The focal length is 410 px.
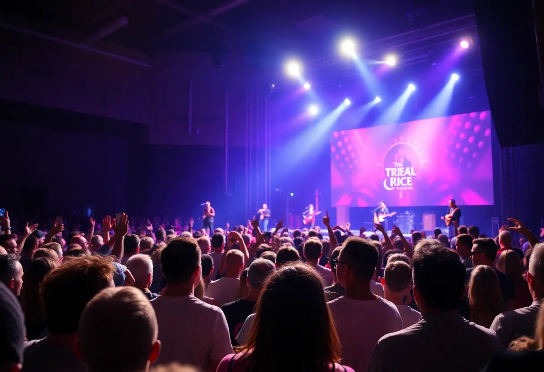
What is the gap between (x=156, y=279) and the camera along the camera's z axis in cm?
434

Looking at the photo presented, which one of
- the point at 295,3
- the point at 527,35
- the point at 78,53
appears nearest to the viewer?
the point at 527,35

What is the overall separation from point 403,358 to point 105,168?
1650 cm

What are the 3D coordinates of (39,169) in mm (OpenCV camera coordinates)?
(-8323, -600, 14789)

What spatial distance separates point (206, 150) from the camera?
16469 millimetres

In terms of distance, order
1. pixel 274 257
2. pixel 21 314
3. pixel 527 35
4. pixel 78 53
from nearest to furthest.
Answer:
1. pixel 21 314
2. pixel 274 257
3. pixel 527 35
4. pixel 78 53

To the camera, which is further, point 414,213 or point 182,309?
point 414,213

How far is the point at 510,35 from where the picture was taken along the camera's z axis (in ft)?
16.1

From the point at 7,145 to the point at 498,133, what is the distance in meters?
14.7

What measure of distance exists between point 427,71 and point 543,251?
13896 millimetres

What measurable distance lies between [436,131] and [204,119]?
875 centimetres

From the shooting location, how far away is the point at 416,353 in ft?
5.37

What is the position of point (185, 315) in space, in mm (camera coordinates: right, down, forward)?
(-439, 661, 2111)

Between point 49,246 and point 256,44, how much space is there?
11.6m

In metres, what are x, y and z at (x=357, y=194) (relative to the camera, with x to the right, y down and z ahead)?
(3.43, 0.33, 16.67)

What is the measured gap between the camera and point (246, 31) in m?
14.1

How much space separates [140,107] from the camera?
1556 centimetres

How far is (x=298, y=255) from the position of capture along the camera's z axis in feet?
11.4

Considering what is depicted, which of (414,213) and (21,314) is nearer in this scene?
(21,314)

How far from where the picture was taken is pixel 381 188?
52.5 feet

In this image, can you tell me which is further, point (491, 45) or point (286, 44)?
point (286, 44)

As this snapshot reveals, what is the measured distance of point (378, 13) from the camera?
12086mm

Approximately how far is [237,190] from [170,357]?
48.9ft
